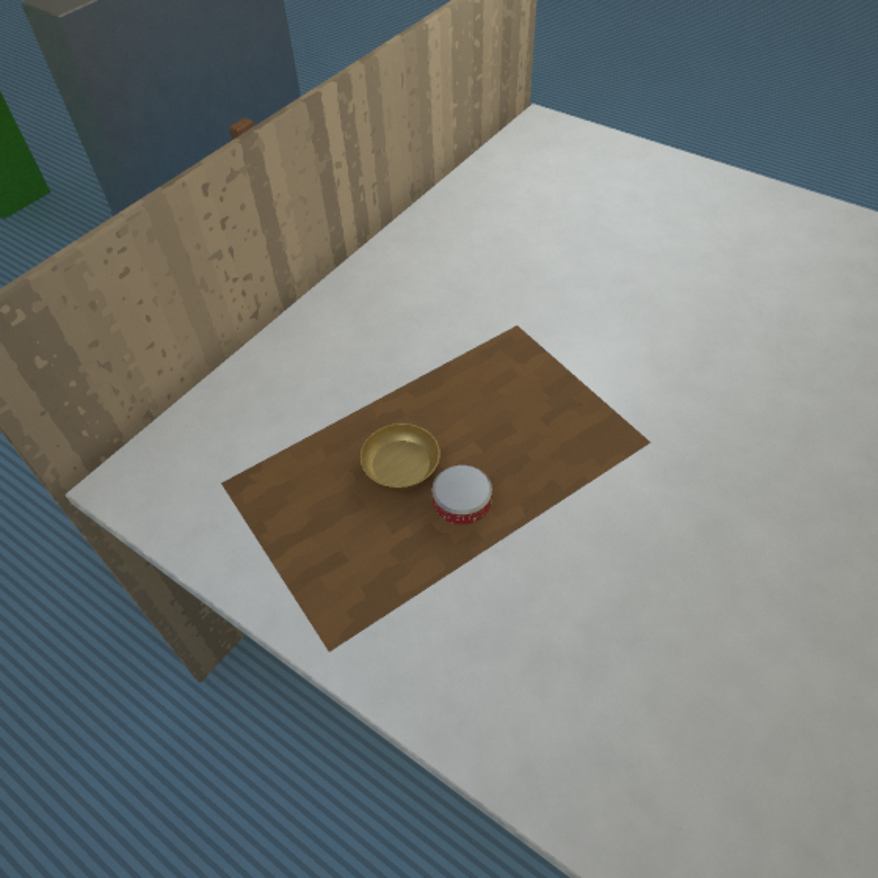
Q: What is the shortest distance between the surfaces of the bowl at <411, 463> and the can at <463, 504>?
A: ~0.010m.
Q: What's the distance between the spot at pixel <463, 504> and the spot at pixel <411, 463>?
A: ~0.123m.
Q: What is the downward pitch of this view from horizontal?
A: ~52 deg.
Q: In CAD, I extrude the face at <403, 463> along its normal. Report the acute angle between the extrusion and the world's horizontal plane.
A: ~90 deg.
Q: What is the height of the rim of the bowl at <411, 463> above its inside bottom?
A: ~0.022m.
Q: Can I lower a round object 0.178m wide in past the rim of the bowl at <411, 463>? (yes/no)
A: No.
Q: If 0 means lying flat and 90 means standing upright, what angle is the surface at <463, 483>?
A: ~0 deg.
